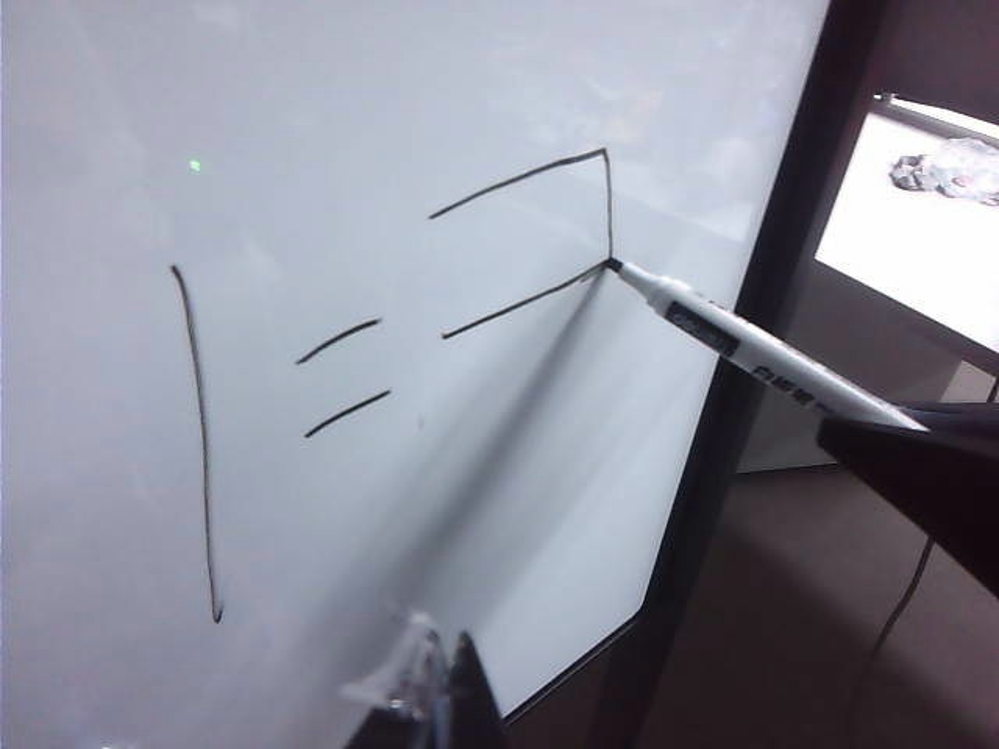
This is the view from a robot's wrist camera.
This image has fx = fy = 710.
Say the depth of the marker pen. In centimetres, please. 25.2
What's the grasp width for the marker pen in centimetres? 1.5
